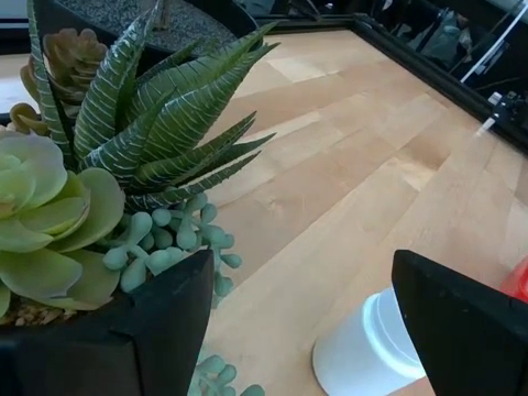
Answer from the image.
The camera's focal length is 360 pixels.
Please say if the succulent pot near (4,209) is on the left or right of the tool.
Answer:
left
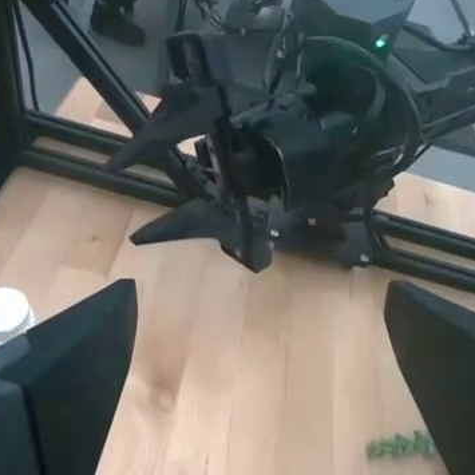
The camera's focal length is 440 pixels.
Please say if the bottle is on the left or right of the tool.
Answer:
left
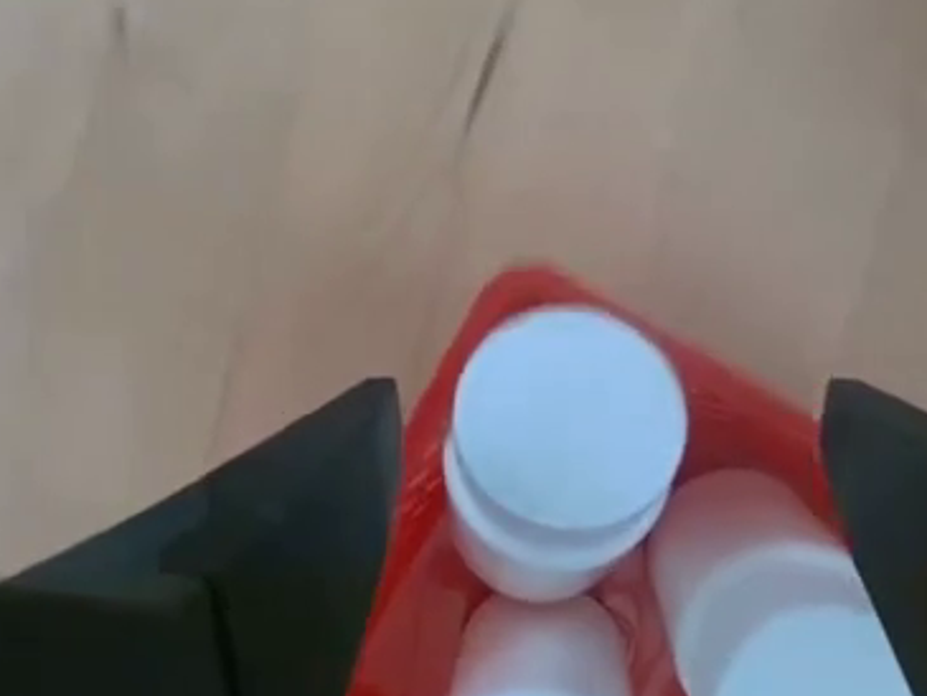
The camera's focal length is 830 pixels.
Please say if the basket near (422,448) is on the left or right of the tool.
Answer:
left
